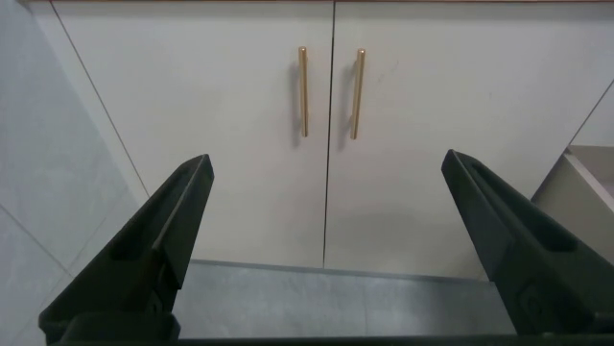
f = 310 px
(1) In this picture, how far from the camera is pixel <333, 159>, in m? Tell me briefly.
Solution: The z-distance from the camera to pixel <333, 159> is 0.536 m.
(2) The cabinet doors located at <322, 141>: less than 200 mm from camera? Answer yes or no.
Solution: No.
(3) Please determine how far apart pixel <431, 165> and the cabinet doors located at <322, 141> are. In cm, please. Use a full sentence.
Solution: A straight line from pixel <431, 165> to the cabinet doors located at <322, 141> would be 19.0 cm long.
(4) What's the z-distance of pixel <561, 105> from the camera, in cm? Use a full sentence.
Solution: The estimated depth of pixel <561, 105> from the camera is 43.0 cm.
